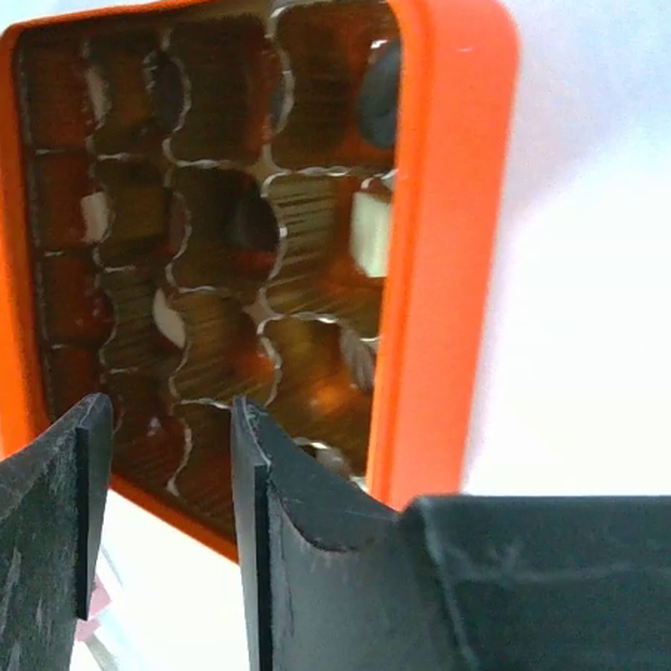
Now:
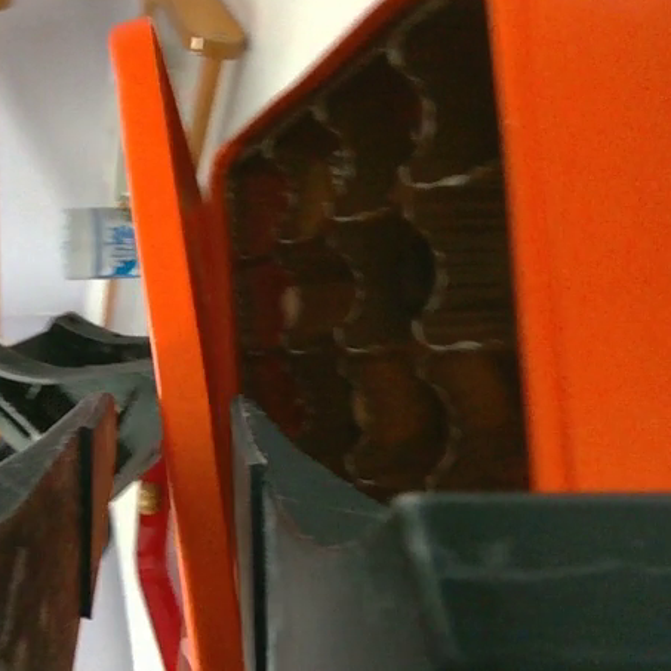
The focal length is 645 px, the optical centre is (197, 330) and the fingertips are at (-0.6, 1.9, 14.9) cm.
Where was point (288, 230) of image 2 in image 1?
[101, 139]
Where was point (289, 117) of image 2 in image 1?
[122, 25]
